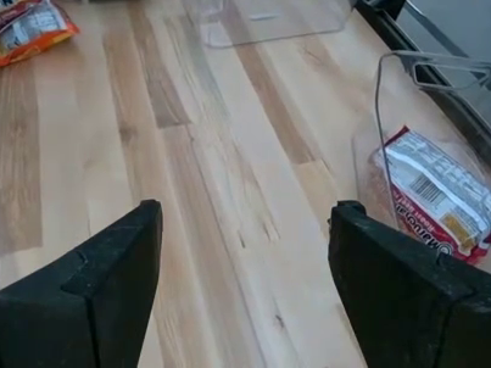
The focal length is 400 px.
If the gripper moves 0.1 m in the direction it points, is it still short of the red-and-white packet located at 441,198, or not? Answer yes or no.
Yes
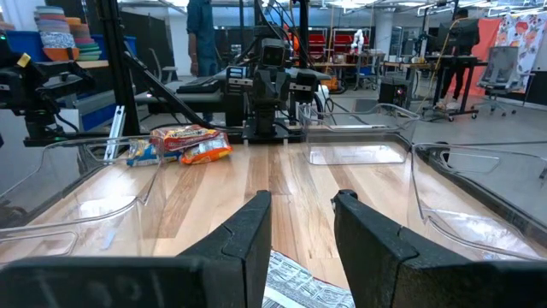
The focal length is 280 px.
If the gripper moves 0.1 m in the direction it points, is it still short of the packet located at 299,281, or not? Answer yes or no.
Yes
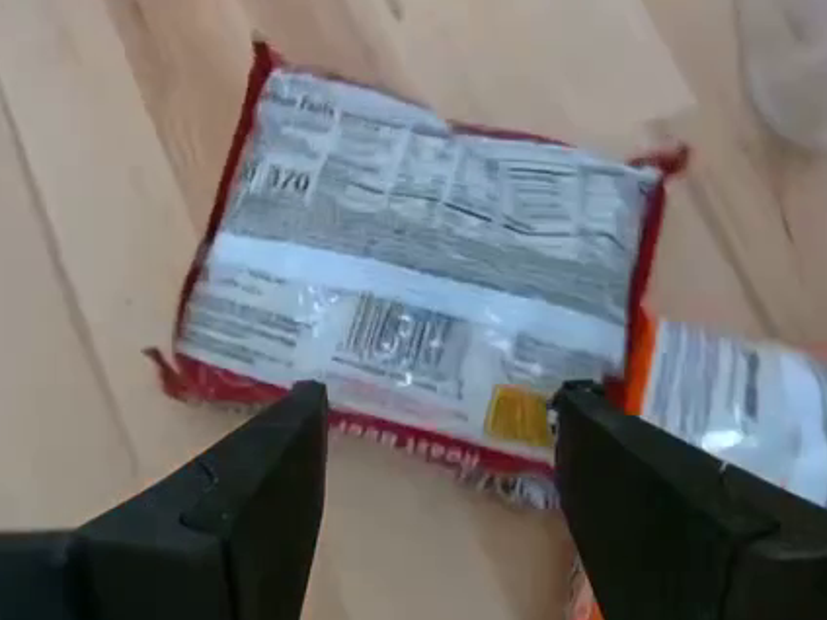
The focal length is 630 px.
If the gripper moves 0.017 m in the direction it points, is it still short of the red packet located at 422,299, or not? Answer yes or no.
Yes
